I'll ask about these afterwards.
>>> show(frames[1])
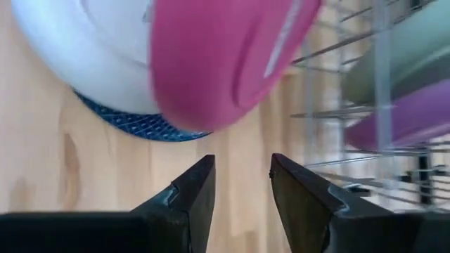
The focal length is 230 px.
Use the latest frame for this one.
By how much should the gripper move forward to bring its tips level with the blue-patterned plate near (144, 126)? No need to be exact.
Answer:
12 centimetres.
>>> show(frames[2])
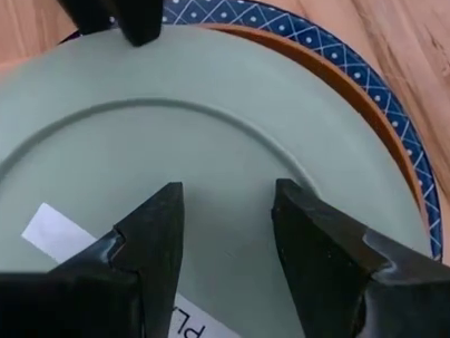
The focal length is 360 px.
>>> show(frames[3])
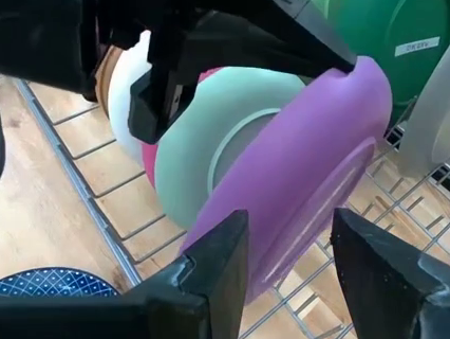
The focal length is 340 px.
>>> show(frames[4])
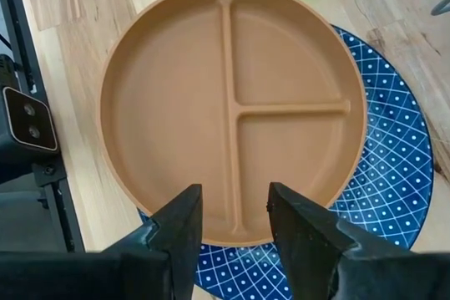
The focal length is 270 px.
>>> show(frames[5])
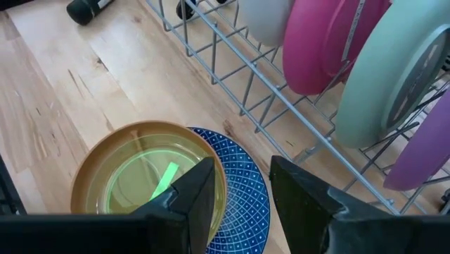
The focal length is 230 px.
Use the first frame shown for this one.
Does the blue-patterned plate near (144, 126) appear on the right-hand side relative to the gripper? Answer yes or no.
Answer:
No.
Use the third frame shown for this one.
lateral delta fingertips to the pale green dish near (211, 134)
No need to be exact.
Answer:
Left: 6 centimetres.
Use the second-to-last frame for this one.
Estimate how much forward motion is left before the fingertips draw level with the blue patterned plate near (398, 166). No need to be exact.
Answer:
8 centimetres.
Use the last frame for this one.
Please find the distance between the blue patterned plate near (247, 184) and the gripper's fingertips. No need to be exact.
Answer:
21 centimetres.
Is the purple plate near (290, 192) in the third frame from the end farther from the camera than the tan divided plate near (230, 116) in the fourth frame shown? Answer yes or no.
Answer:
No.
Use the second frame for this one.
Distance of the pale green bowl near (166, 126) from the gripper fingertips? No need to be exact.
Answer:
3 centimetres.
